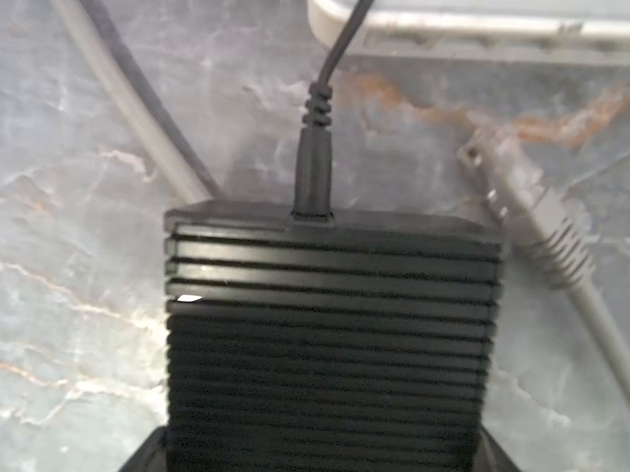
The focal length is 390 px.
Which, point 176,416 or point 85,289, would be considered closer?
point 176,416

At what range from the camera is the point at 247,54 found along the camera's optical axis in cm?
10.3

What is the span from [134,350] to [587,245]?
13.2 cm

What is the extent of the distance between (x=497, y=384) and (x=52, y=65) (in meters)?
0.149

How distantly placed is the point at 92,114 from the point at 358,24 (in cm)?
7.4

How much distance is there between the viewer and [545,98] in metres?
0.105

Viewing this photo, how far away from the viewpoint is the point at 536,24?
0.269 ft

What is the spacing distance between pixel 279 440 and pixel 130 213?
0.069 meters

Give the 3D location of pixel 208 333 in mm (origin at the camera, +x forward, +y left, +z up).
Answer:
(79, 21, -18)

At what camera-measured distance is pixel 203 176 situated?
0.351 feet

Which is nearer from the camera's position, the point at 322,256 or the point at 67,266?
the point at 322,256

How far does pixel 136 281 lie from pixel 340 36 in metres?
0.081

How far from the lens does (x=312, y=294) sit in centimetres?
7.7

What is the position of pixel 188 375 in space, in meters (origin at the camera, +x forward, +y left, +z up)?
(0.080, 0.026, -0.026)

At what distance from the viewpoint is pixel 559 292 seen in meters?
0.112

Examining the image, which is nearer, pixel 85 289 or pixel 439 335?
pixel 439 335

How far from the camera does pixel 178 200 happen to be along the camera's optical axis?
108 millimetres

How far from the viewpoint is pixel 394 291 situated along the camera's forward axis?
0.077m

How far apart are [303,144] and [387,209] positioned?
0.113ft

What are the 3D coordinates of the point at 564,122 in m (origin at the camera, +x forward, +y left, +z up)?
(0.105, -0.067, 0.029)

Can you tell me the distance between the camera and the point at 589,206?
10.9cm
